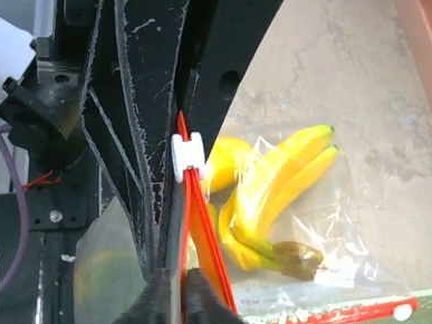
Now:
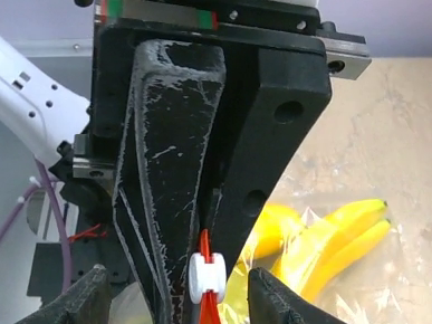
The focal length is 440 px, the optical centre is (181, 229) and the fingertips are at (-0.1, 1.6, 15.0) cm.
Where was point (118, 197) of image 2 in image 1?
[88, 98]
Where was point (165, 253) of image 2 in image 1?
[145, 137]
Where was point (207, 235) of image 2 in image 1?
[183, 119]
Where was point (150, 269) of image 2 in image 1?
[125, 168]
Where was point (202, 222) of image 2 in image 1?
[180, 106]
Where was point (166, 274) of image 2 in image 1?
[146, 160]
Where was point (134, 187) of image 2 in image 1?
[105, 83]
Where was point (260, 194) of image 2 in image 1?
[233, 78]
